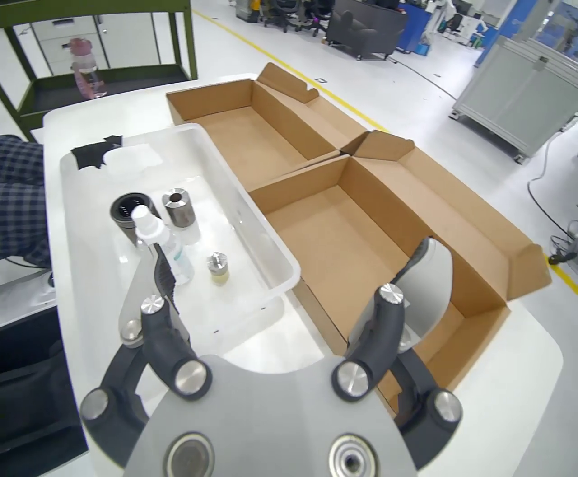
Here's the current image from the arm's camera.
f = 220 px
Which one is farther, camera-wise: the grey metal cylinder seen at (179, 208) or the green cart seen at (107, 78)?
The green cart
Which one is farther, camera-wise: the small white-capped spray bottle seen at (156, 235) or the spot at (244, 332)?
The spot at (244, 332)
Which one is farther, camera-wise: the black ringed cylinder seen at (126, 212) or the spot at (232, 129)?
The spot at (232, 129)
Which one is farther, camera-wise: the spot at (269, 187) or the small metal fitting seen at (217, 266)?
The spot at (269, 187)
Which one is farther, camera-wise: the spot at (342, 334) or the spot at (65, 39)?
The spot at (65, 39)
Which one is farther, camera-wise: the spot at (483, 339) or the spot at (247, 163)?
The spot at (247, 163)
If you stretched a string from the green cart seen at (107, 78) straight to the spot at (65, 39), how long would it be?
88.0 cm
